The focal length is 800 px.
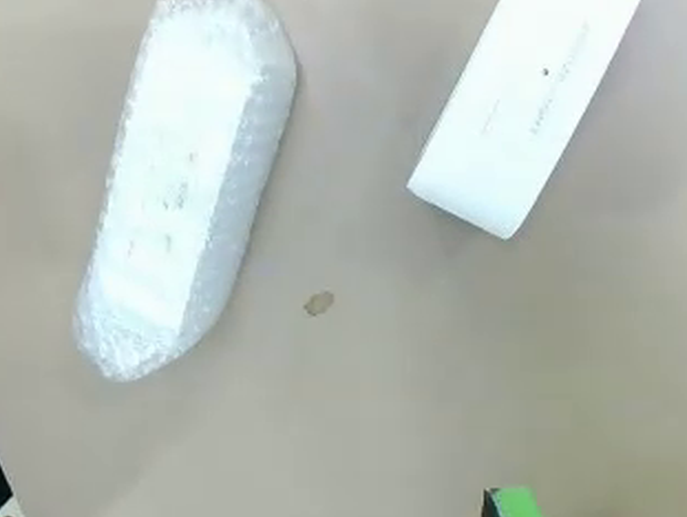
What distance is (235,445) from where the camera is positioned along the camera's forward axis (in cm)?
43.8

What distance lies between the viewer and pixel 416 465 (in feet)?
1.38

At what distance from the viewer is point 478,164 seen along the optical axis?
308 mm

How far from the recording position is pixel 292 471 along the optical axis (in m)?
0.43

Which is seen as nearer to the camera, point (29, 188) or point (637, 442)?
point (637, 442)

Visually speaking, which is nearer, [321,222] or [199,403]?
[321,222]

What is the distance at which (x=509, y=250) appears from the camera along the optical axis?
385 mm

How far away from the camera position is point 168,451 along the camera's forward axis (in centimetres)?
44.6

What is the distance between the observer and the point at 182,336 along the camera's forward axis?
0.35 meters

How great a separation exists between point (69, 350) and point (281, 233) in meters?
0.15

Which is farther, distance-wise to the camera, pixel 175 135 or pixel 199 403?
pixel 199 403

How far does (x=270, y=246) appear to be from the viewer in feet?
1.33

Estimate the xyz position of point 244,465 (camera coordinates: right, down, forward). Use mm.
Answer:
(-55, 117, 439)

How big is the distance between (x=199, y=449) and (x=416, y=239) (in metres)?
0.17

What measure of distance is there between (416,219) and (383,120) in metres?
0.05

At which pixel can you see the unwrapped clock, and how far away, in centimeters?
(533, 65), 29.4 centimeters

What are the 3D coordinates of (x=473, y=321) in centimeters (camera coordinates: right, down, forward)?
(6.6, 3.1, 39.7)

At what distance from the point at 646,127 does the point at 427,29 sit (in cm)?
11.3
